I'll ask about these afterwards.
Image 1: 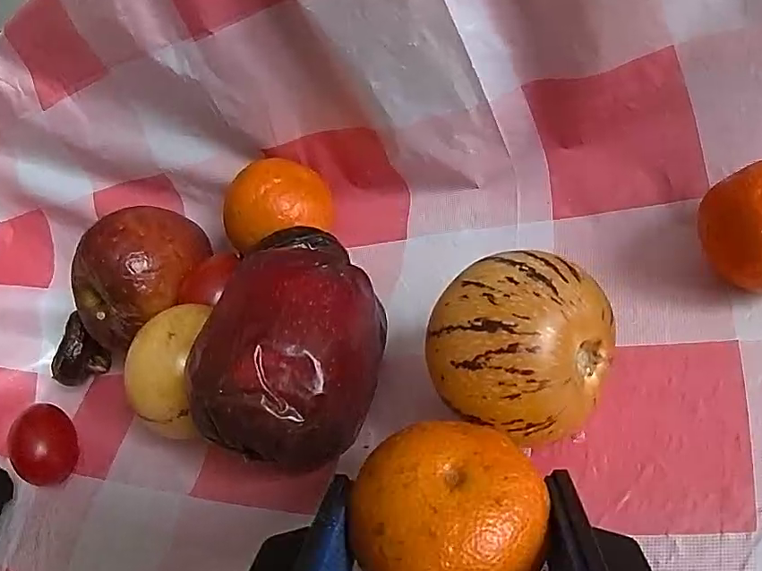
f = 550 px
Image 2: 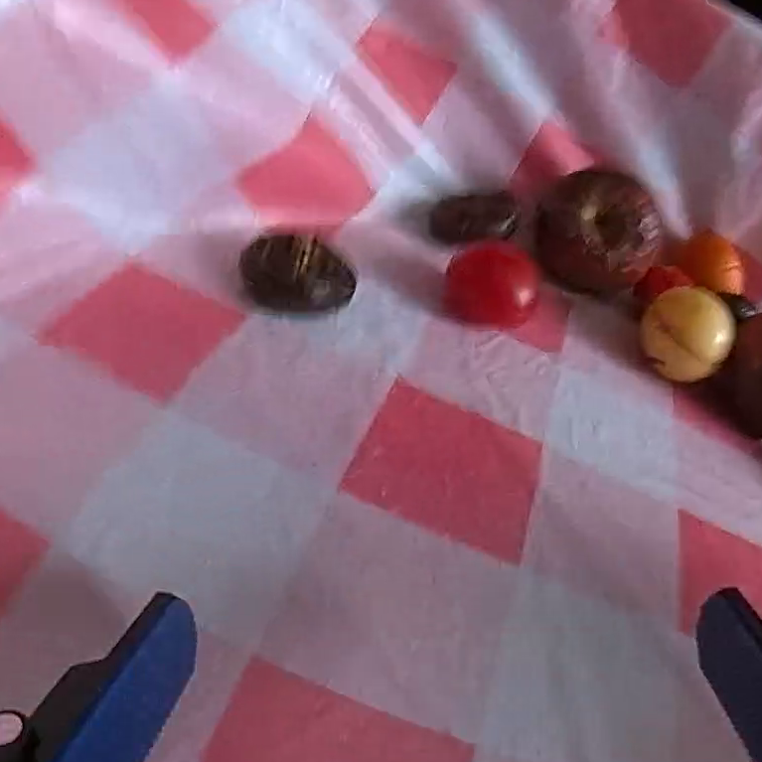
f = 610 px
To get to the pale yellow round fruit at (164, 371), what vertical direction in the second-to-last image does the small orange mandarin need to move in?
down
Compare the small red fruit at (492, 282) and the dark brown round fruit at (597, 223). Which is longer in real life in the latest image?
the dark brown round fruit
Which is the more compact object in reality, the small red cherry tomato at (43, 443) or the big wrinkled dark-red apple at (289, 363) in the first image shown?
the small red cherry tomato
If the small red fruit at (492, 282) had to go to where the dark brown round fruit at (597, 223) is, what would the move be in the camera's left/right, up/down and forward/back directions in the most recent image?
5.4 centimetres right; 4.0 centimetres up; 4.0 centimetres forward
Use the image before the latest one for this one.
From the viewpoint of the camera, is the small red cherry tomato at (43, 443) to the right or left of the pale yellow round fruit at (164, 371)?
left
